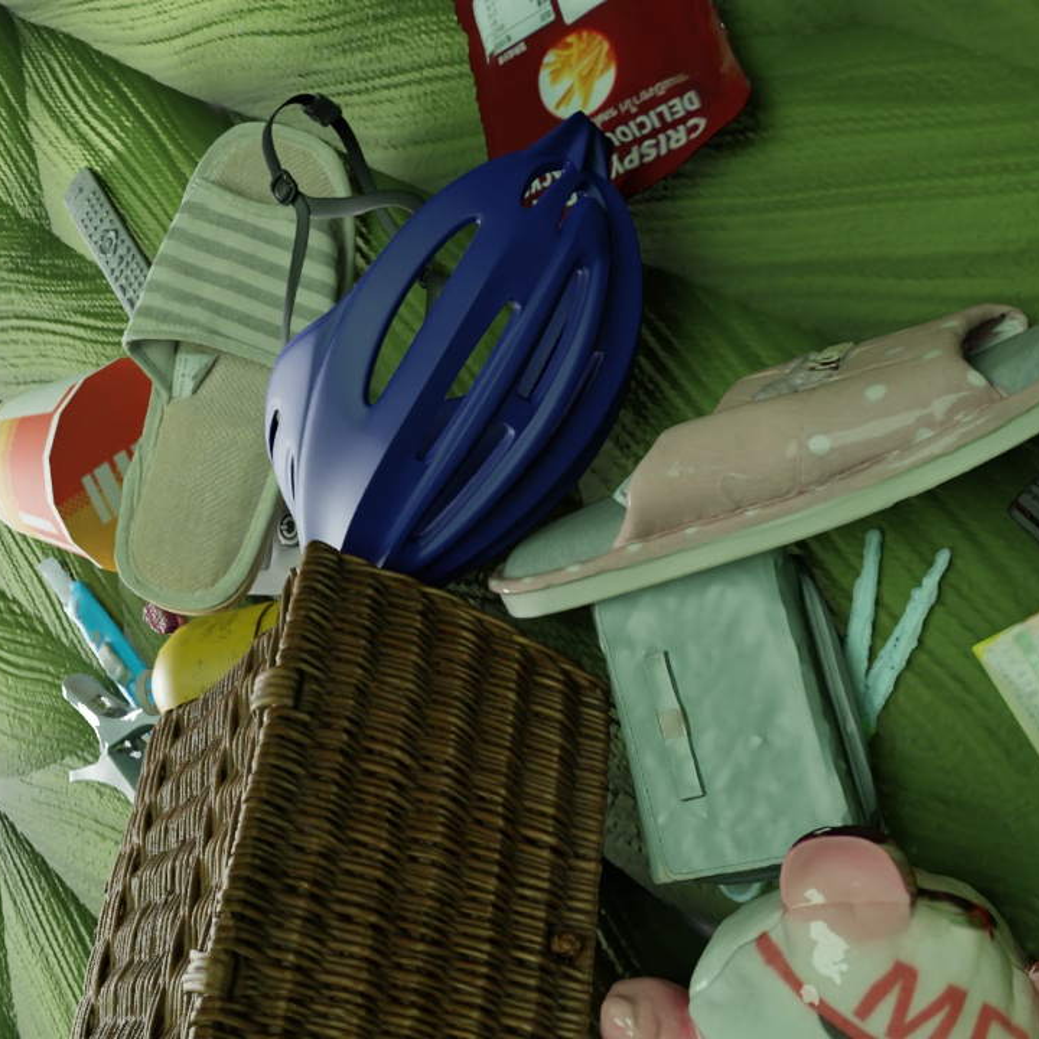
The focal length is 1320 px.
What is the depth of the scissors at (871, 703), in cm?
54.2
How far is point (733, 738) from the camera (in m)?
0.52
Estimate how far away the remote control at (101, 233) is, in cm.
86.1
